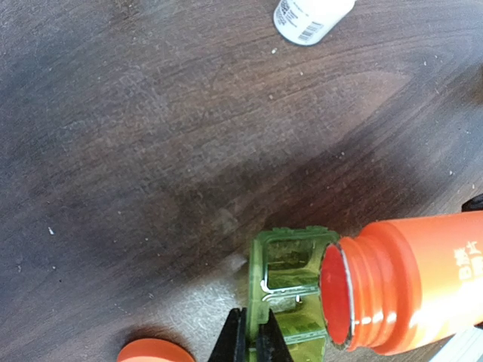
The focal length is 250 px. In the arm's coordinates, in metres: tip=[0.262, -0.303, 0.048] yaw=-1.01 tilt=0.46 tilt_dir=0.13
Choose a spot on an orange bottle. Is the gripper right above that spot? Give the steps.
Orange bottle: pixel (401, 284)
Where the gripper would land: (250, 319)
Gap right in the picture ≈ 0.037 m
Gap up in the picture ≈ 0.025 m
Picture right, in the arm's axes = (cos(yaw), sin(yaw)) = (cos(-1.01), sin(-1.01)) = (0.532, -0.847)
Picture up, in the arm's axes = (-sin(yaw), cos(yaw)) = (0.847, 0.532)
Move = gap right · picture right + gap up · picture up = 0.037 · (0.532, -0.847) + 0.025 · (0.847, 0.532) = (0.041, -0.018) m
Goal = tip + move = (0.262, -0.303) + (0.041, -0.018) = (0.303, -0.321) m
Distance to move = √(0.041² + (-0.018)²) = 0.045 m
Lined up (within 0.02 m)? 0.045 ≥ 0.02, so no
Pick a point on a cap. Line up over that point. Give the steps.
Cap: pixel (148, 350)
Where the gripper would land: (250, 319)
Gap right in the picture ≈ -0.051 m
Gap up in the picture ≈ -0.036 m
Picture right, in the arm's axes = (cos(yaw), sin(yaw)) = (cos(-1.01), sin(-1.01)) = (0.532, -0.847)
Picture up, in the arm's axes = (-sin(yaw), cos(yaw)) = (0.847, 0.532)
Move = gap right · picture right + gap up · picture up = -0.051 · (0.532, -0.847) + (-0.036) · (0.847, 0.532) = (-0.058, 0.024) m
Goal = tip + move = (0.262, -0.303) + (-0.058, 0.024) = (0.204, -0.279) m
Distance to move = √((-0.058)² + 0.024²) = 0.063 m
Lined up already (within 0.02 m)? 0.063 ≥ 0.02, so no
